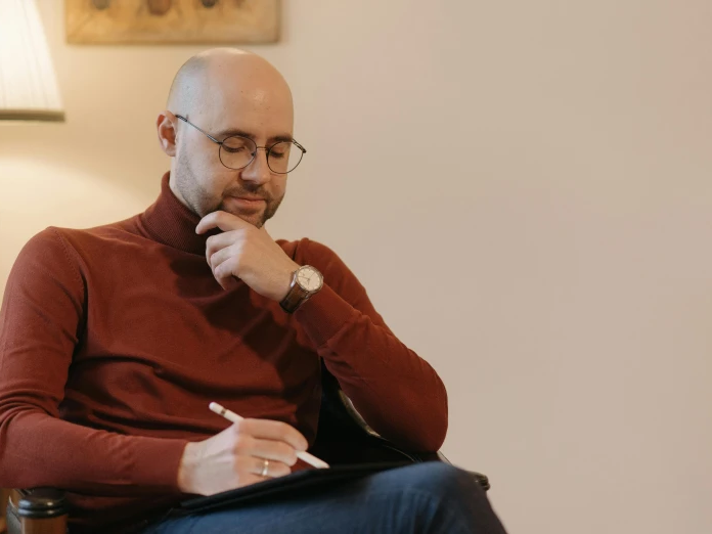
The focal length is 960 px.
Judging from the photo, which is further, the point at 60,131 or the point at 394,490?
the point at 60,131

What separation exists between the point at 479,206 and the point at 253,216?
0.90 metres

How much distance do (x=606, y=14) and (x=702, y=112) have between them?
1.09 ft

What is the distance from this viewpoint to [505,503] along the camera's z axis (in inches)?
98.4

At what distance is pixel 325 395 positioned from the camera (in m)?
1.79

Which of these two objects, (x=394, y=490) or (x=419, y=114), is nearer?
(x=394, y=490)

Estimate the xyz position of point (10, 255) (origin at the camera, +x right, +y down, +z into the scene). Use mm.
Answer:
(-890, -30, 2480)

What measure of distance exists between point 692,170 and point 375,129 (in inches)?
30.8

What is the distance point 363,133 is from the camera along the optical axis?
96.0 inches

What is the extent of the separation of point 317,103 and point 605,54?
72 centimetres

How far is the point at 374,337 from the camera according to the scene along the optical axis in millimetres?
1610

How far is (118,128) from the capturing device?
2459mm

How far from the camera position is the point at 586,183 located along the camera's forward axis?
239 cm

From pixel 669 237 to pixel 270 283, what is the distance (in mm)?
1221

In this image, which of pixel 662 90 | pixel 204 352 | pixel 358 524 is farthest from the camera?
pixel 662 90

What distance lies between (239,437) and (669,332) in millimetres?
1434

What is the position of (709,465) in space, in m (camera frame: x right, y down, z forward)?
(0.88, 0.50, 2.41)

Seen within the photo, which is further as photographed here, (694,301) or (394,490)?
(694,301)

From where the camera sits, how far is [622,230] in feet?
7.86

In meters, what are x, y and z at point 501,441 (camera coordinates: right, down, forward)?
(0.38, 0.45, 2.48)

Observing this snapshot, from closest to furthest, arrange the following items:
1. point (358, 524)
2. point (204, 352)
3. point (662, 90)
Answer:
1. point (358, 524)
2. point (204, 352)
3. point (662, 90)

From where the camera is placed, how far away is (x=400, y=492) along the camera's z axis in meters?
1.28

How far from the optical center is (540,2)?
2365 mm
